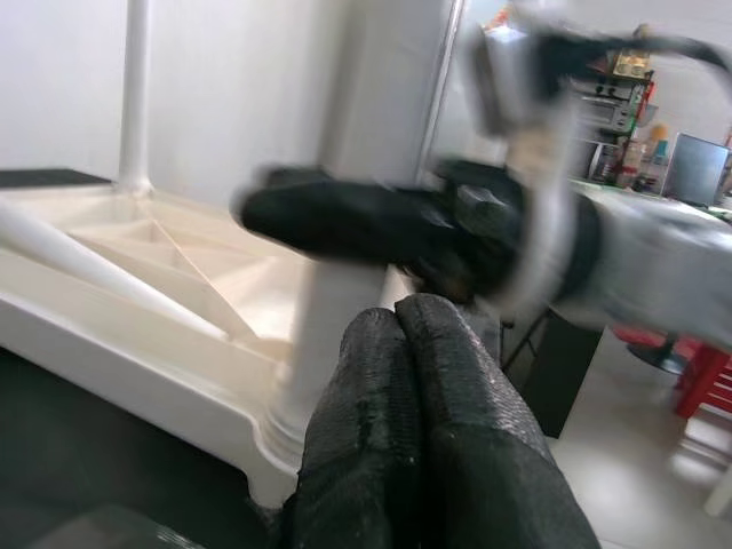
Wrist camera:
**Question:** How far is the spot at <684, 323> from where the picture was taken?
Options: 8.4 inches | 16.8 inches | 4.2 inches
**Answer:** 8.4 inches

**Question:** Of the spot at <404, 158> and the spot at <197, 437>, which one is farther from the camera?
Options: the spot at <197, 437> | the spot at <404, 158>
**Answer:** the spot at <197, 437>

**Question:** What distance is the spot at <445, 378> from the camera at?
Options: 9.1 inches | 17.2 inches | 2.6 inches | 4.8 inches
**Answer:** 2.6 inches

